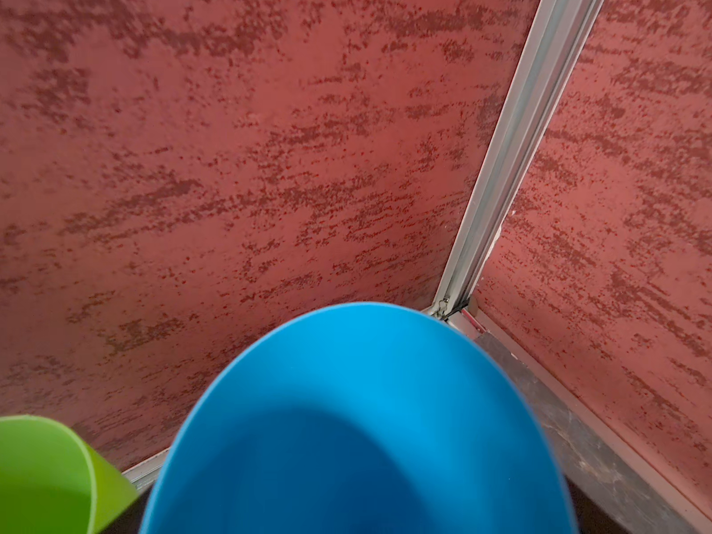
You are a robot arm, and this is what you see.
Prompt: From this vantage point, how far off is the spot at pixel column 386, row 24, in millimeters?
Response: 176 mm

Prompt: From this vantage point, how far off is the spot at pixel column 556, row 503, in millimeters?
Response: 62 mm

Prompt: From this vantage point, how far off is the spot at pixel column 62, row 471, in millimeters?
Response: 126 mm

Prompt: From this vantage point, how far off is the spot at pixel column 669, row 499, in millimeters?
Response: 260 mm

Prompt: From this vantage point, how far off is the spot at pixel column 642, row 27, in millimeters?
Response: 210 mm

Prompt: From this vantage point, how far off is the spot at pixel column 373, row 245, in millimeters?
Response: 290 mm

